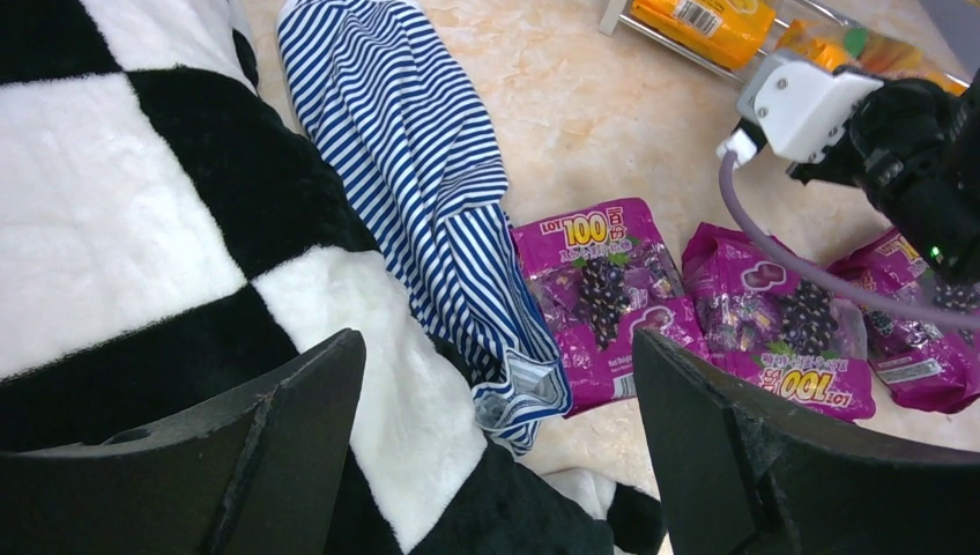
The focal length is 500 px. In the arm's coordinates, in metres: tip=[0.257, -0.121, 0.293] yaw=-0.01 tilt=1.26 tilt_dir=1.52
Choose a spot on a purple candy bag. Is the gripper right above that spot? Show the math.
Purple candy bag: pixel (596, 263)
Where the gripper would land: (465, 407)
Gap right in the picture ~ 0.109 m
Gap up in the picture ~ 0.129 m
Picture right, in the arm's axes = (cos(yaw), sin(yaw)) = (cos(-0.01), sin(-0.01)) = (1.000, -0.010)
Picture up, in the arm's axes = (-sin(yaw), cos(yaw)) = (0.010, 1.000)
Move = gap right * picture right + gap up * picture up = 0.109 * (1.000, -0.010) + 0.129 * (0.010, 1.000) = (0.110, 0.128) m
Goal = tip + move = (0.257, -0.121) + (0.110, 0.128) = (0.367, 0.007) m
Distance to move = sqrt(0.110**2 + 0.128**2) = 0.169 m
Lined up (within 0.02 m)? 0.169 >= 0.02, so no
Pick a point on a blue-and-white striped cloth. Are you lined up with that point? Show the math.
Blue-and-white striped cloth: pixel (386, 101)
Where the gripper would land: (465, 407)
Gap right in the picture ~ -0.073 m
Gap up in the picture ~ 0.270 m
Picture right, in the arm's axes = (cos(yaw), sin(yaw)) = (cos(-0.01), sin(-0.01)) = (1.000, -0.010)
Picture up, in the arm's axes = (-sin(yaw), cos(yaw)) = (0.010, 1.000)
Move = gap right * picture right + gap up * picture up = -0.073 * (1.000, -0.010) + 0.270 * (0.010, 1.000) = (-0.070, 0.271) m
Goal = tip + move = (0.257, -0.121) + (-0.070, 0.271) = (0.187, 0.150) m
Distance to move = sqrt((-0.070)**2 + 0.271**2) = 0.280 m
Lined up (within 0.02 m)? 0.280 >= 0.02, so no
